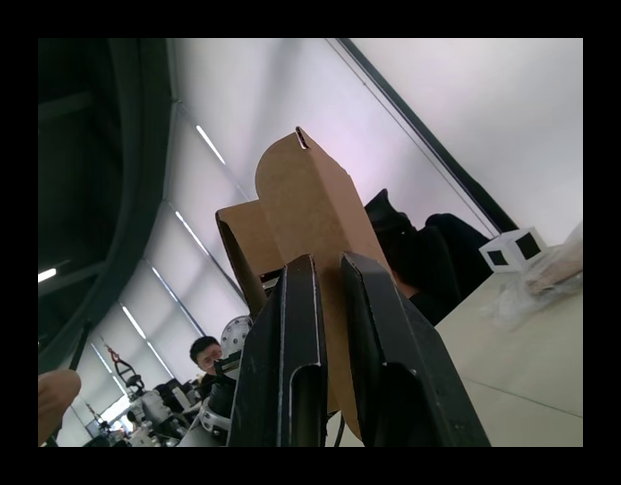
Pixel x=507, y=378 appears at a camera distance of 464 mm.
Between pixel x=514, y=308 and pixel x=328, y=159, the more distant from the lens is pixel x=514, y=308.
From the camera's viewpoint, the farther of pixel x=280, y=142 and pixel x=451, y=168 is pixel x=451, y=168.
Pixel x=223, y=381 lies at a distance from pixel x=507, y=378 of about 368 mm.
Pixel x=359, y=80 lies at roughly 1231 mm from the camera.
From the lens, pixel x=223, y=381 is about 374 mm away.
